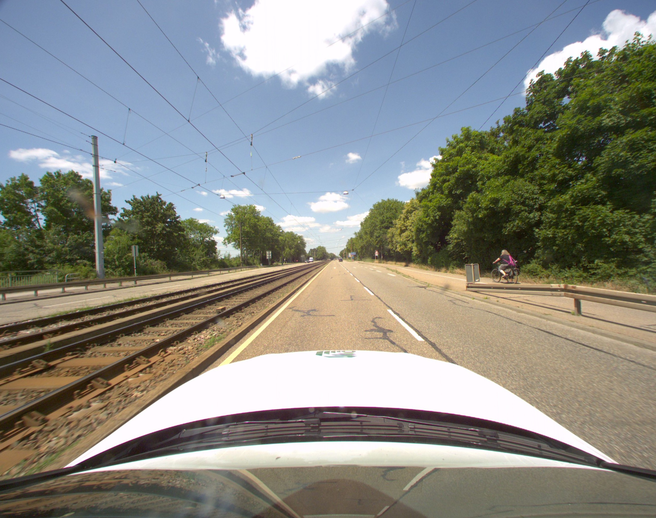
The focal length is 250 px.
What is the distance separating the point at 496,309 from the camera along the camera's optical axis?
24.3 feet

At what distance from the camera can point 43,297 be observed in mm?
14618

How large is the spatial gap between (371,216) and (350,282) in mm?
57626

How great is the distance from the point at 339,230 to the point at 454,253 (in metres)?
38.1

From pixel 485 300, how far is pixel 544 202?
735 cm

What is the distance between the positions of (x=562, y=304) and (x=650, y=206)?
15.1 feet

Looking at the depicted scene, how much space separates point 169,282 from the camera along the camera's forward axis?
79.7 feet

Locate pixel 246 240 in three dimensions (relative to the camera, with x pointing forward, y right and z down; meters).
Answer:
(64.69, -22.67, -4.36)

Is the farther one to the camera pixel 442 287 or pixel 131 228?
pixel 131 228

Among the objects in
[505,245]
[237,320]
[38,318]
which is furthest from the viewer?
[505,245]

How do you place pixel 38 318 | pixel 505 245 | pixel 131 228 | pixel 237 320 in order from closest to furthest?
pixel 237 320 → pixel 38 318 → pixel 505 245 → pixel 131 228

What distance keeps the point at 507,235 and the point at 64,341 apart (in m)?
17.7

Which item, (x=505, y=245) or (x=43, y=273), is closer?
(x=505, y=245)

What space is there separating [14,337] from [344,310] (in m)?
7.76

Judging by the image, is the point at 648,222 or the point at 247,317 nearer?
the point at 247,317

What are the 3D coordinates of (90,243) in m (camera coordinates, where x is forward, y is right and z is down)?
(22.99, -22.69, -1.32)

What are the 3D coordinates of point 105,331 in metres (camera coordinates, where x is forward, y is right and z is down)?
(5.30, -4.89, 1.58)

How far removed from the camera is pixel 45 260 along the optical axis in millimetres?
20358

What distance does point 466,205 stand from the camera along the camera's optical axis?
14.6 meters

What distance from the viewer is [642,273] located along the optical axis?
831cm

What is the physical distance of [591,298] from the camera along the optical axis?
5.46 meters

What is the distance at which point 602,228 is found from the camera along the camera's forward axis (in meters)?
8.94

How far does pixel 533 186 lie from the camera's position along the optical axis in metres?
12.3
